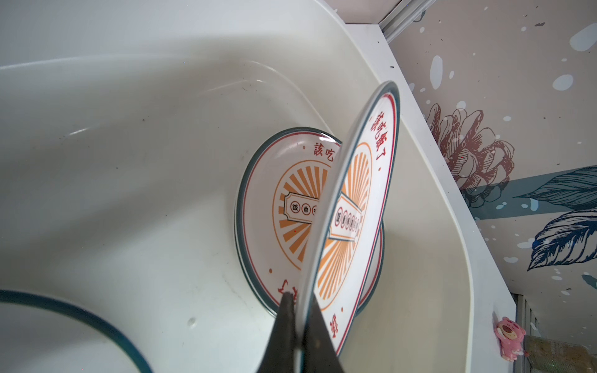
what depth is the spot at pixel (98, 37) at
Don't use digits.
eleven centimetres
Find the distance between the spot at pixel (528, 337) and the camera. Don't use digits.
forty-eight centimetres
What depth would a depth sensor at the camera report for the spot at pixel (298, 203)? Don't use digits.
twenty-one centimetres
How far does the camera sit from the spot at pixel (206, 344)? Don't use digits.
fifteen centimetres
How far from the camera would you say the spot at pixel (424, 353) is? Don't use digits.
eighteen centimetres
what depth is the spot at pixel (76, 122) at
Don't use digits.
thirteen centimetres
